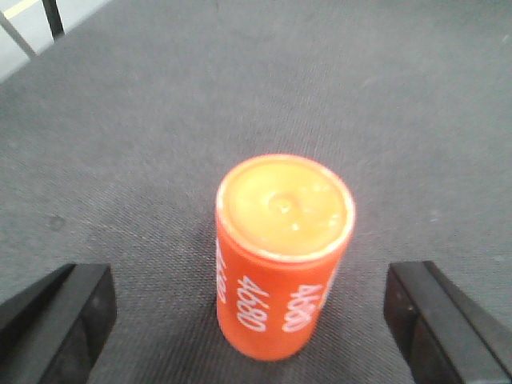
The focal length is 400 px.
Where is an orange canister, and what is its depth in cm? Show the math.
Location: (285, 211)
Endpoints: (217, 257), (340, 257)
Apparent span = 340 - 217 = 123 px
Real span ≈ 3.8 cm
Depth = focal length * real span / apparent span = 400 * 3.8 / 123 = 12.4 cm
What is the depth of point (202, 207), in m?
0.214
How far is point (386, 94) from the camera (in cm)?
30.3
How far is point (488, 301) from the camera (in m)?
0.193
